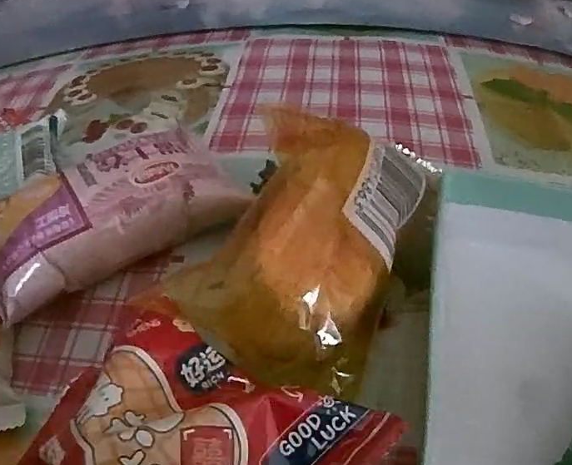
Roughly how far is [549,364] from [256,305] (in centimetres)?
9.7

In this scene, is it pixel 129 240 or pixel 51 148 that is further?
pixel 51 148

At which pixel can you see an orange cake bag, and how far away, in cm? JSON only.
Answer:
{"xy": [310, 274], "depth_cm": 13.0}

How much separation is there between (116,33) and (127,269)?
22.8cm

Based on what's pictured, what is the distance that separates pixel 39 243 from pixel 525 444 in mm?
162

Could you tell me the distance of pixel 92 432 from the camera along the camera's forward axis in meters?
0.098

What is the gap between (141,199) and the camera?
16.6 centimetres

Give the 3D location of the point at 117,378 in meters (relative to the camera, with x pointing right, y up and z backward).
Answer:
(-0.038, -0.033, -0.109)

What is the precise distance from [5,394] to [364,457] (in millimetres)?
117

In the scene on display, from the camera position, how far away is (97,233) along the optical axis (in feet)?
0.522

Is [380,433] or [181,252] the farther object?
[181,252]

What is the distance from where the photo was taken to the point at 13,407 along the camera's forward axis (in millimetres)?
142

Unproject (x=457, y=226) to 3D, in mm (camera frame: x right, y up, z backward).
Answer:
(60, 5, -174)

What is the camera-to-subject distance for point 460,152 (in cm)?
22.2

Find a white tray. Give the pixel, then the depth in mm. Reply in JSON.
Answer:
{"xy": [509, 324], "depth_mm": 156}

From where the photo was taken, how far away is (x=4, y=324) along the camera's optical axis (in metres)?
0.147

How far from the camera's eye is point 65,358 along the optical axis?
16.3cm

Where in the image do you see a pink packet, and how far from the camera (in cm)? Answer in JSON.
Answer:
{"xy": [93, 207], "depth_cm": 16.1}

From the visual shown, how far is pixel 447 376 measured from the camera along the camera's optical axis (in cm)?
14.5
